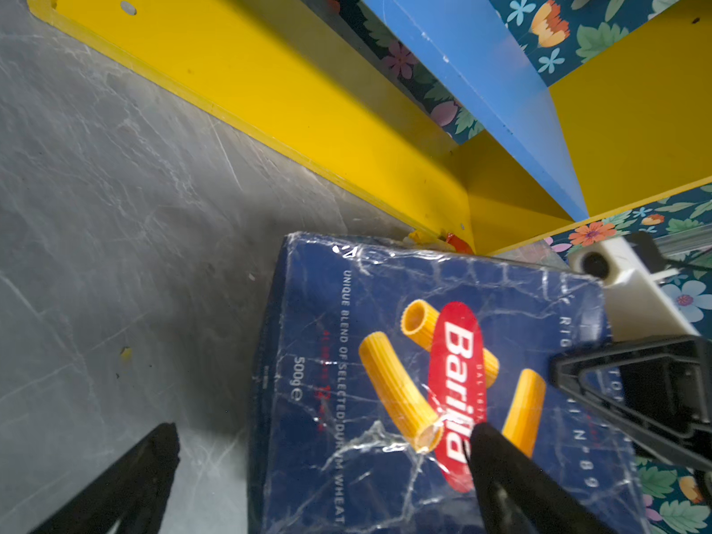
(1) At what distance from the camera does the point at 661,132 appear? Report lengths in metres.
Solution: 0.343 metres
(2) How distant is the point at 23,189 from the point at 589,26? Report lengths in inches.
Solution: 25.8 inches
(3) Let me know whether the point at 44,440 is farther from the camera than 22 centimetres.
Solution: no
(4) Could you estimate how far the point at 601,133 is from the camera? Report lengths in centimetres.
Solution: 38.3 centimetres
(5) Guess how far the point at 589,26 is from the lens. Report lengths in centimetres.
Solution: 45.9 centimetres
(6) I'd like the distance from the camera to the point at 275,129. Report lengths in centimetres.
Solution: 26.4 centimetres
